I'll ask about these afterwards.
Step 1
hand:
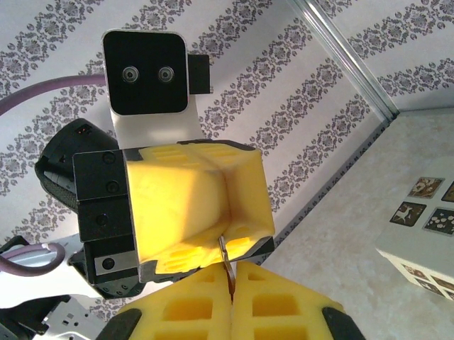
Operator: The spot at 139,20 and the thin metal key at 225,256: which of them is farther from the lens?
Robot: The spot at 139,20
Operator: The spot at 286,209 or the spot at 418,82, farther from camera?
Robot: The spot at 286,209
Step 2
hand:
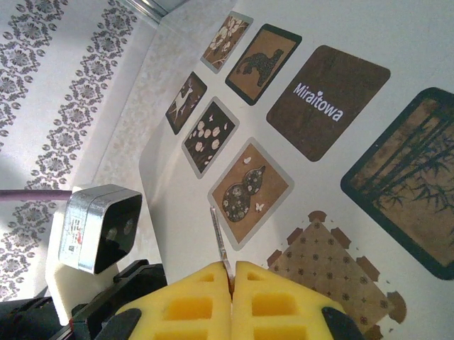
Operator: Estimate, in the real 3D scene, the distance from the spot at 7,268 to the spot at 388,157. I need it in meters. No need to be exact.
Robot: Approx. 0.77 metres
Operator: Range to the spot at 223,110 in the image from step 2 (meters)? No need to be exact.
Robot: Approx. 0.16 metres
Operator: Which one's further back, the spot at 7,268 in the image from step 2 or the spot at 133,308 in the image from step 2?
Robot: The spot at 7,268 in the image from step 2
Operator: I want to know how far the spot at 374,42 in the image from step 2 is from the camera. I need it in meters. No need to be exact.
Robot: Approx. 0.10 metres
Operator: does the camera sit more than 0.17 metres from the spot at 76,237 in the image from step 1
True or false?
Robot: True
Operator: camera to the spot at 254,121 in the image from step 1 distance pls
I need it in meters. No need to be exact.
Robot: Approx. 0.75 metres
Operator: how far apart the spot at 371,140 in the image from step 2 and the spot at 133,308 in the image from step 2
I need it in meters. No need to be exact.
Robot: Approx. 0.08 metres
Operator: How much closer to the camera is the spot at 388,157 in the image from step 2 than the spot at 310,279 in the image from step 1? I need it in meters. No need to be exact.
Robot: 0.48 metres
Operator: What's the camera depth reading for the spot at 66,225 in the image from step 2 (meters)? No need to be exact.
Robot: Approx. 0.15 metres
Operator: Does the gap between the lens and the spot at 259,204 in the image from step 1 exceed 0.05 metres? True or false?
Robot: True
